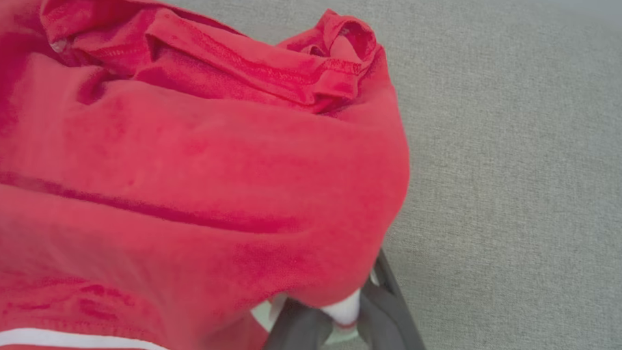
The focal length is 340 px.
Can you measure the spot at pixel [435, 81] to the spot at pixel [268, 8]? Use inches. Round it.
6 inches
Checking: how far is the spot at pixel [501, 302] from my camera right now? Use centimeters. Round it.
20 centimeters
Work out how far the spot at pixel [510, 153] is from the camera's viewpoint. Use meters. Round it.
0.23 meters
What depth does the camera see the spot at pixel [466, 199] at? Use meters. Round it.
0.22 meters
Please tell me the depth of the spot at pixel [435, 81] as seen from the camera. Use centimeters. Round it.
25 centimeters
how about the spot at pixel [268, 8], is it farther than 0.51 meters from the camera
No
